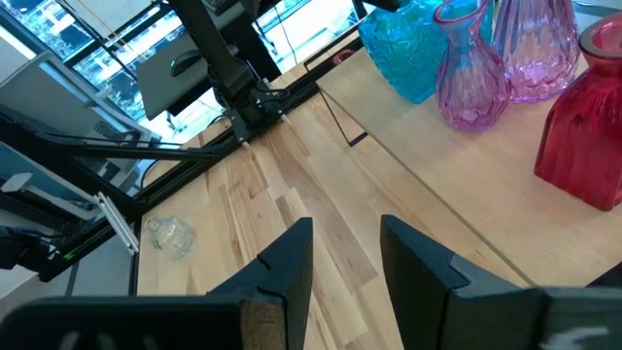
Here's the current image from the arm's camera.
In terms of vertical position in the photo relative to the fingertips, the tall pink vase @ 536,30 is further up.
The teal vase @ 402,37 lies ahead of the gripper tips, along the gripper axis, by 22.5 centimeters.
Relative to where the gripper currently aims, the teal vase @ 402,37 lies 6.9 centimeters right and 7.3 centimeters up.
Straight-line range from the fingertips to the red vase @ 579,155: 17.8 centimeters.
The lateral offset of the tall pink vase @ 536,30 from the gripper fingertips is 16.1 centimeters right.
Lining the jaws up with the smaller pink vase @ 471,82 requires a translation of 11.3 centimeters right and 3.7 centimeters up.
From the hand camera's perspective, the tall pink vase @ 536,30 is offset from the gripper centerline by 7.6 centimeters up.
